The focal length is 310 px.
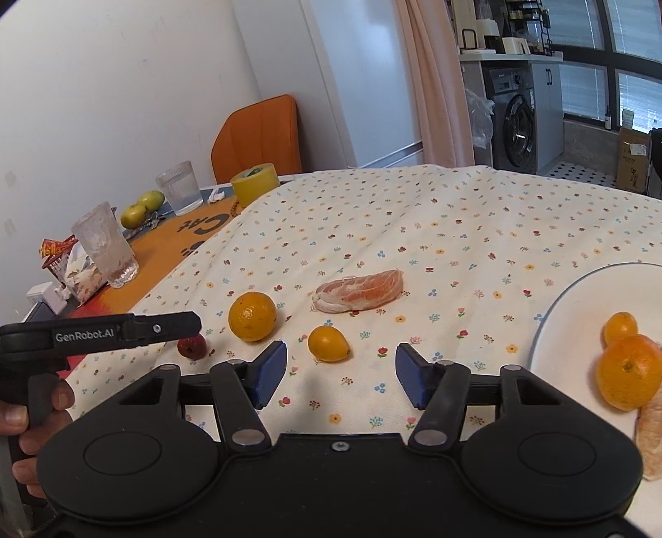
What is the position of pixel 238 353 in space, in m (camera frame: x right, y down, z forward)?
(-0.073, 0.066, 0.233)

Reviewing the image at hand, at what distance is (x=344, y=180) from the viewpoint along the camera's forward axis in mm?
481

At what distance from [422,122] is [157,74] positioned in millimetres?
1065

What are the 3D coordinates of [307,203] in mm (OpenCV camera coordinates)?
(-33, -92, 434)

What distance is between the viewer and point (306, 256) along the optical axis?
32.2cm

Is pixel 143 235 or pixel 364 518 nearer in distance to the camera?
pixel 364 518

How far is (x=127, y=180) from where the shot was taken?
100.4 centimetres

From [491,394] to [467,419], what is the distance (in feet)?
0.23

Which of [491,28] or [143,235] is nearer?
[143,235]

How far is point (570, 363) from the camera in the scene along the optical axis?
0.13 metres

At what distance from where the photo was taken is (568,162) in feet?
6.20

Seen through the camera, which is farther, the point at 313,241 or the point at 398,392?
the point at 313,241

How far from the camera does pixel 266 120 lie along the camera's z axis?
103.8 cm

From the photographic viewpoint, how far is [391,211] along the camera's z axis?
1.163 ft

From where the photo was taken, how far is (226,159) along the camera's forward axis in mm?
1170

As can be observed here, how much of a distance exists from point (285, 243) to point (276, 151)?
2.518ft

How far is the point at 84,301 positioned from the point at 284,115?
848 mm
